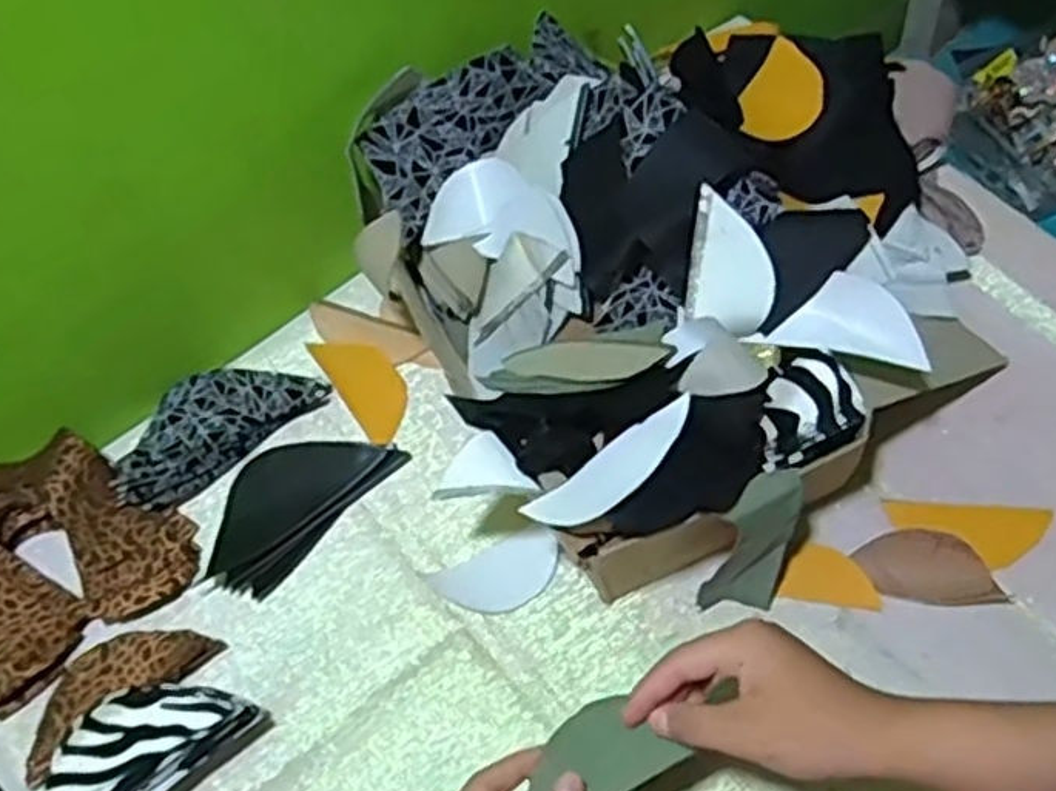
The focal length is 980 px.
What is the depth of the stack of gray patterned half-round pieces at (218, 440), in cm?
69.7
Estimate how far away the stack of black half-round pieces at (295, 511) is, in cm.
67.6
